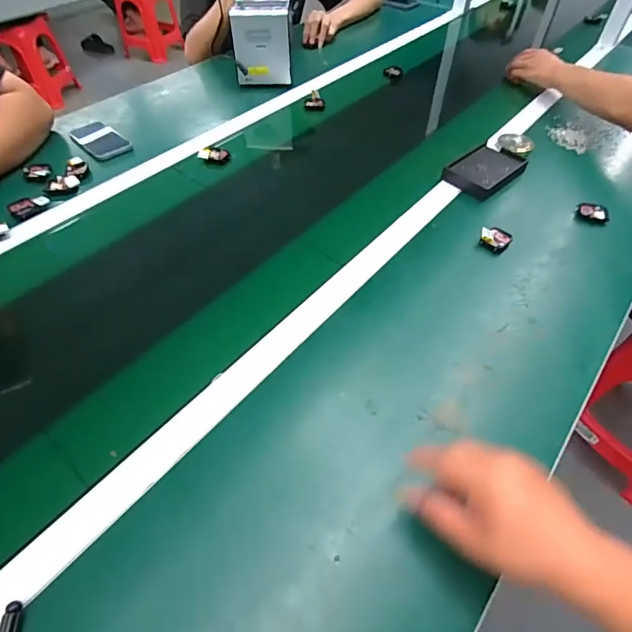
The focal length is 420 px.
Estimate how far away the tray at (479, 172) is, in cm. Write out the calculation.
Endpoints: (441, 178), (527, 160)
Actual span ≈ 15.5 cm
Span in pixels = sqrt((527 - 441)^2 + (178 - 160)^2) = 88 px
Distance = focal length * actual span / span in pixels = 420 * 15.5 / 88 = 74.0 cm
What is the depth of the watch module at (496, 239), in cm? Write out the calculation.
Endpoints: (481, 229), (509, 245)
Actual span ≈ 4.8 cm
Span in pixels = sqrt((509 - 481)^2 + (245 - 229)^2) = 32 px
Distance = focal length * actual span / span in pixels = 420 * 4.8 / 32 = 63.0 cm
